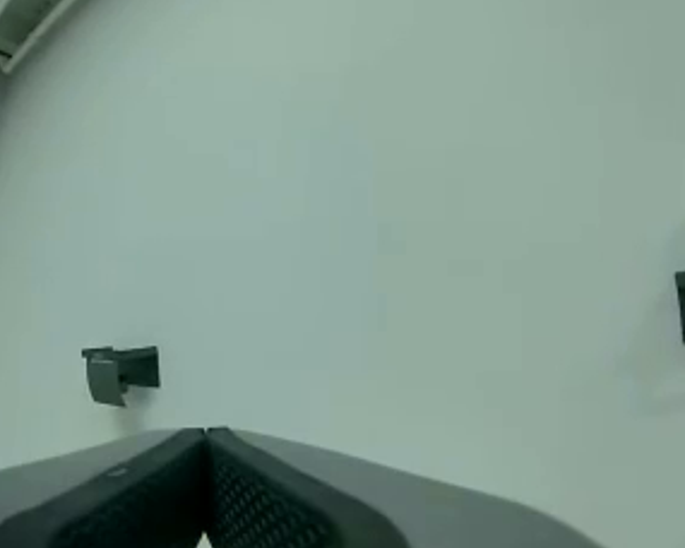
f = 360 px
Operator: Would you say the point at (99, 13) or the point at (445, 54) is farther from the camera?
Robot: the point at (99, 13)
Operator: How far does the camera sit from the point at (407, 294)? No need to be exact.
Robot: about 0.63 metres
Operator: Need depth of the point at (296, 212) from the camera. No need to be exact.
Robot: about 0.69 metres
